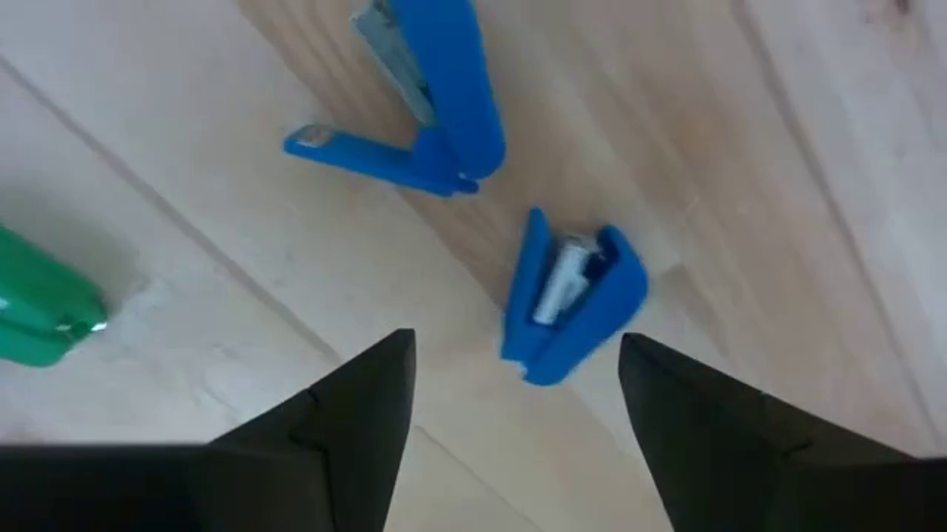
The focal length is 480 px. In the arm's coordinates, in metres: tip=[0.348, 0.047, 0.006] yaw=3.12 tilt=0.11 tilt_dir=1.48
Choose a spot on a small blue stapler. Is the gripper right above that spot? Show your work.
Small blue stapler: pixel (580, 281)
Going straight down, the gripper lands at: (517, 322)
Error right in the picture ≈ 0.014 m
Error up in the picture ≈ 0.012 m
Picture right, in the arm's axes = (cos(yaw), sin(yaw)) = (cos(3.12), sin(3.12)) = (-1.000, 0.022)
Picture up, in the arm's axes = (-sin(yaw), cos(yaw)) = (-0.022, -1.000)
Move = error right × picture right + error up × picture up = 0.014 × (-1.000, 0.022) + 0.012 × (-0.022, -1.000) = (-0.014, -0.012) m
Target = tip + move = (0.348, 0.047) + (-0.014, -0.012) = (0.334, 0.035) m
Distance to move = √((-0.014)² + (-0.012)²) = 0.018 m
Lined up (within 0.02 m)? 0.018 < 0.02, so yes
